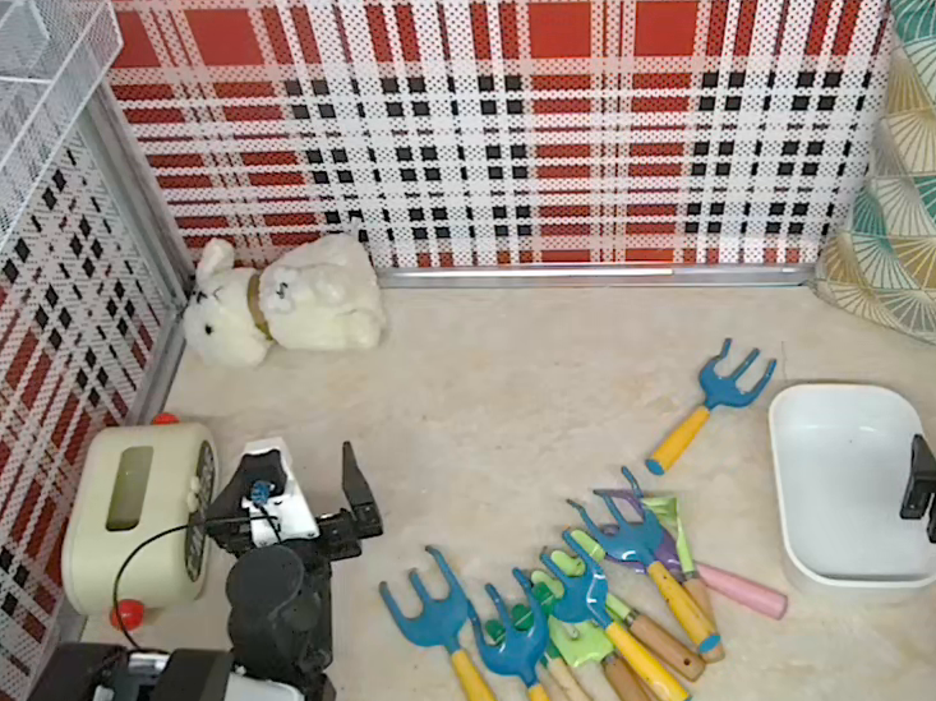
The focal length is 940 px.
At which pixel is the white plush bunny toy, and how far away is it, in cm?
(318, 291), 106.9 cm
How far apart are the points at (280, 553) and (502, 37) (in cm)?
61.2
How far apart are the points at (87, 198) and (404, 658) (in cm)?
64.6
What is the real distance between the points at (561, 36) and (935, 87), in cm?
39.7
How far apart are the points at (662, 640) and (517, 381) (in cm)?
37.1
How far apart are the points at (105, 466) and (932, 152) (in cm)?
90.5
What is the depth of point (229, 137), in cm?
111.8
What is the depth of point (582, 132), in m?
1.127
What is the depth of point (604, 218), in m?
1.244
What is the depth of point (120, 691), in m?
0.521
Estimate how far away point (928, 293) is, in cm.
106.6
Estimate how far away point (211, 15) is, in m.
0.987
